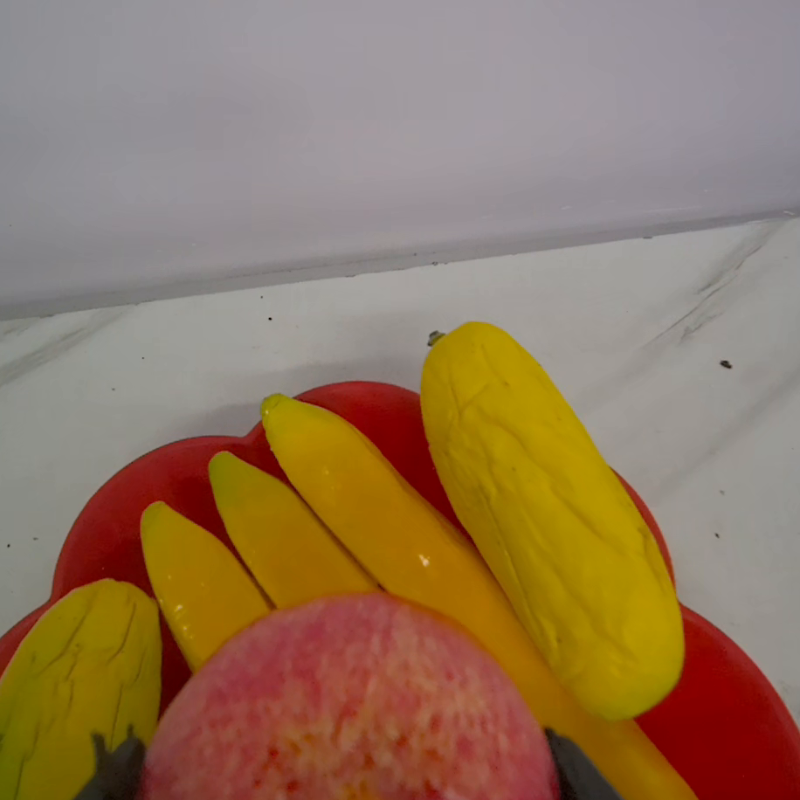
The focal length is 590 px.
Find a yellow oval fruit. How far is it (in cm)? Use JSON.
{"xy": [547, 511], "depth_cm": 16.9}
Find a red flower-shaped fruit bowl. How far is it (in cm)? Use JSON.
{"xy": [721, 726], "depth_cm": 17.6}
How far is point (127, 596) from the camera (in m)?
0.191
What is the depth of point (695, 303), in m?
0.313
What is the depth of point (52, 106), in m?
0.294
